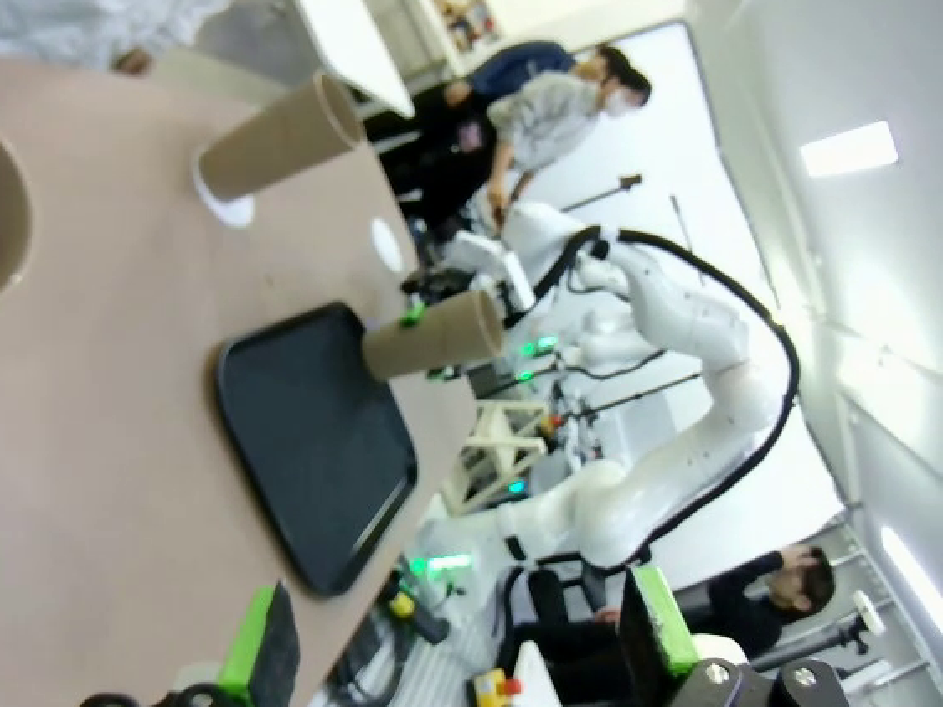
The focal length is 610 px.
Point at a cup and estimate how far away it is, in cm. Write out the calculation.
Position in the image: (461, 329)
Opposite edges: (362, 348), (501, 320)
Span in pixels = √((501 - 362)² + (348 - 320)²) = 142 px
Real span ≈ 17.9 cm
Distance from the camera = focal length × real span / span in pixels = 610 × 17.9 / 142 = 76.9 cm
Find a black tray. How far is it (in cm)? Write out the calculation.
Position in the image: (319, 436)
Opposite edges: (273, 327), (370, 554)
Span in pixels = √((370 - 273)² + (554 - 327)²) = 247 px
Real span ≈ 26.3 cm
Distance from the camera = focal length × real span / span in pixels = 610 × 26.3 / 247 = 65.0 cm
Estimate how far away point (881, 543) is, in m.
3.010
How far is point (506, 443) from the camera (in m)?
2.153
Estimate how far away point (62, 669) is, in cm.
29.0
